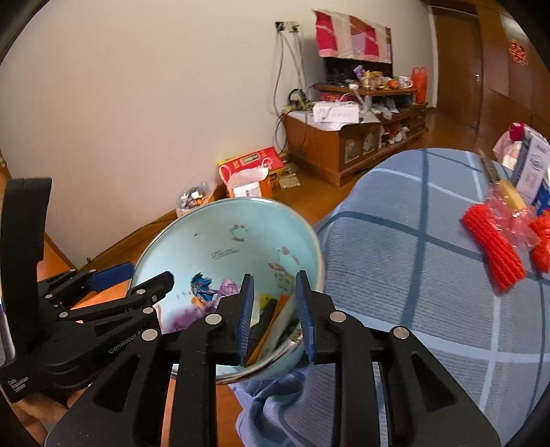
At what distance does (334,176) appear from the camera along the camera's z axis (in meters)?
1.214

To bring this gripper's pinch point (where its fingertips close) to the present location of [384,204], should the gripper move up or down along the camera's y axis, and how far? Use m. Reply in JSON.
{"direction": "up", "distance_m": 0.060}

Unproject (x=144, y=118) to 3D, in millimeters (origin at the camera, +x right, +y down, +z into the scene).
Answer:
(-670, -563, 866)

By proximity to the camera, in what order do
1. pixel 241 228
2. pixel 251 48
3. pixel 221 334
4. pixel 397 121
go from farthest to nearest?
pixel 397 121 > pixel 251 48 > pixel 241 228 > pixel 221 334

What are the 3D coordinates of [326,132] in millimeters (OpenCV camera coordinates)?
(294, -507, 1054)

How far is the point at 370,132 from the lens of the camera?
1135 mm

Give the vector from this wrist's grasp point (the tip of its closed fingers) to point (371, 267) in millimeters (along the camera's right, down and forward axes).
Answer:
(80, -2, 29)

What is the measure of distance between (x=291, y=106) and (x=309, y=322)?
1422mm

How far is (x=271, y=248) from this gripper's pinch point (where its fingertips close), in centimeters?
17.8

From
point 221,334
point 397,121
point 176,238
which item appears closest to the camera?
point 221,334

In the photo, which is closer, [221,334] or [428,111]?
[221,334]

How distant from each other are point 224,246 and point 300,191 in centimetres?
100.3

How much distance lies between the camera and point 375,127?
44.76 inches

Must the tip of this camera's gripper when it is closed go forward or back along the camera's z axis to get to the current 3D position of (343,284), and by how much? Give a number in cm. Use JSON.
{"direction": "forward", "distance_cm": 2.4}

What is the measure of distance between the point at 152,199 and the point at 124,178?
0.221m

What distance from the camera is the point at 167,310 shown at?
24.7 centimetres

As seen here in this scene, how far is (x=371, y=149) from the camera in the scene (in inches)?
48.32

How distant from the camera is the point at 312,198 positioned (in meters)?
1.204

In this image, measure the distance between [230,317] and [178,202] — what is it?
3.761 ft

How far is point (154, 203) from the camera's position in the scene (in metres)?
1.142

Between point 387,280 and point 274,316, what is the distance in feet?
0.644

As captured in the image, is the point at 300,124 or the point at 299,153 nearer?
the point at 300,124

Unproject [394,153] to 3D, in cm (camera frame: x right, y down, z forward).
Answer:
(97.1, -57.7, 141.3)

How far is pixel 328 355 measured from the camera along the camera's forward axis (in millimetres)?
60

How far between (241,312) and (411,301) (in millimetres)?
130

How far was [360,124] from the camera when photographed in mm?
1051

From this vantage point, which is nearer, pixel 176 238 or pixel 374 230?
pixel 374 230
